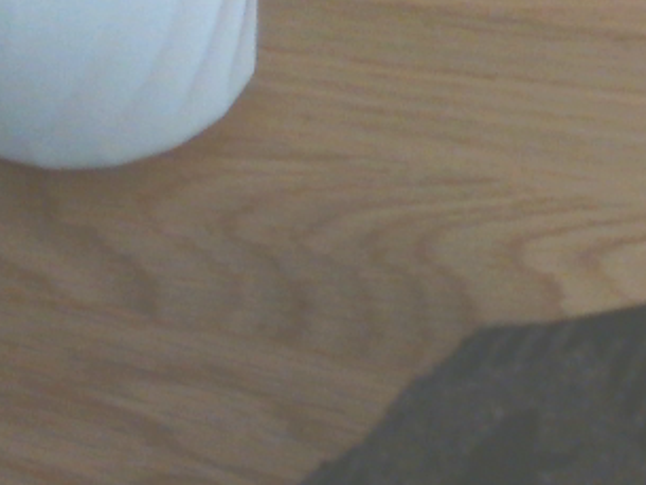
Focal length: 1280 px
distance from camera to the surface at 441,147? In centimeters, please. The depth is 25.3 cm.
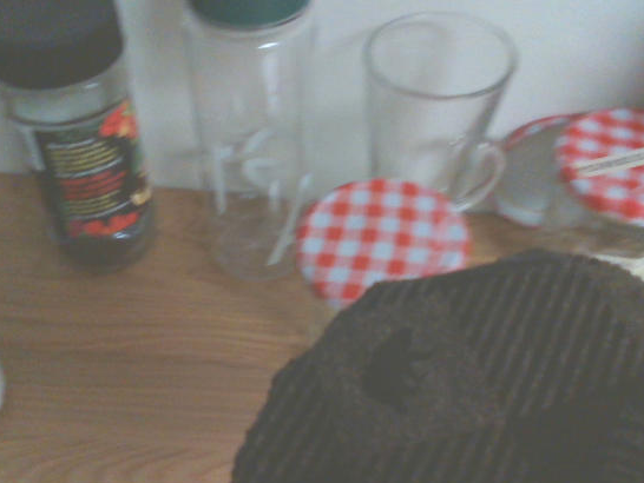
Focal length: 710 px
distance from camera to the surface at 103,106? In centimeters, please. The depth is 35.7 cm.
